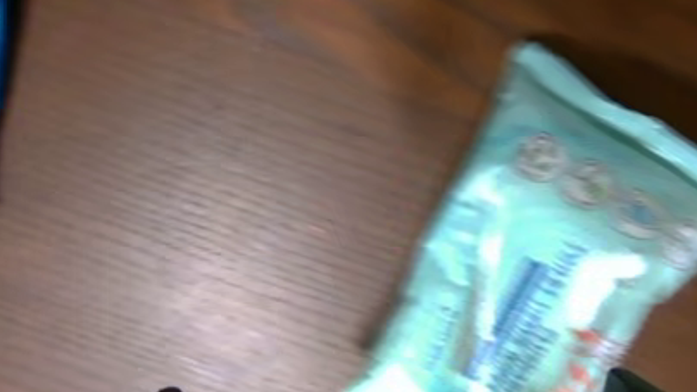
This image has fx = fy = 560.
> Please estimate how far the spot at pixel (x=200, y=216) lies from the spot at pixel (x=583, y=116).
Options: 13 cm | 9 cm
13 cm
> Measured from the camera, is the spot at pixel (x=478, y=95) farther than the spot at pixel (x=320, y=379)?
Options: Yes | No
No
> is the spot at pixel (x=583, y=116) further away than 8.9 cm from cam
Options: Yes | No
Yes
